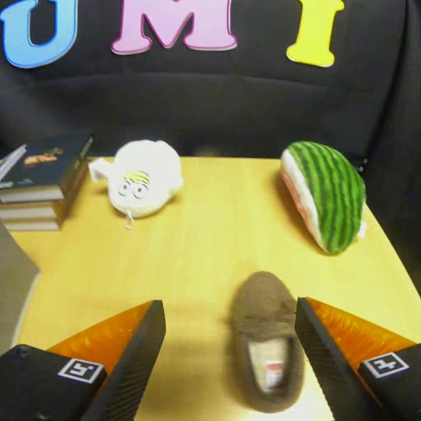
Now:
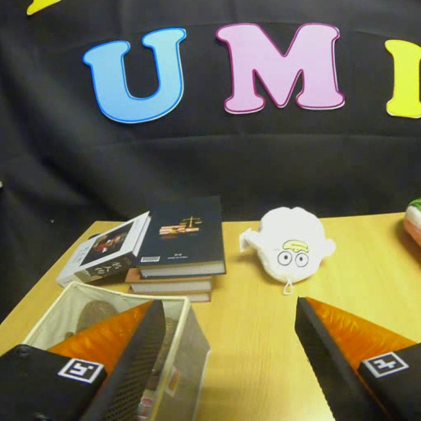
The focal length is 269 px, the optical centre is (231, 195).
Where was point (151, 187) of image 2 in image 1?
[43, 126]
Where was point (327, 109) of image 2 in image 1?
[216, 50]
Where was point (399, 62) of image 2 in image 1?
[309, 11]
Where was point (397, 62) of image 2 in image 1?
[307, 10]
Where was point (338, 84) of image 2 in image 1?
[231, 27]
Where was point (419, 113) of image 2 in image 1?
[328, 62]
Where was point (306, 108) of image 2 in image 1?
[194, 48]
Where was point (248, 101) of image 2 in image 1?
[134, 43]
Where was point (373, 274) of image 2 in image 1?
[225, 216]
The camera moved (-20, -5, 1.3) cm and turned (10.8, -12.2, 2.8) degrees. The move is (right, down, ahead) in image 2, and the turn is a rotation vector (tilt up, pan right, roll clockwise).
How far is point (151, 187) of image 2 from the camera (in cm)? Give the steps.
Same point in image 1: (43, 126)
Lens distortion: too large to triangulate
Estimated depth ≈ 84.6 cm
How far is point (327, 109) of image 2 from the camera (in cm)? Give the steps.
Same point in image 1: (216, 50)
Lens distortion: too large to triangulate
Estimated depth ≈ 72.5 cm
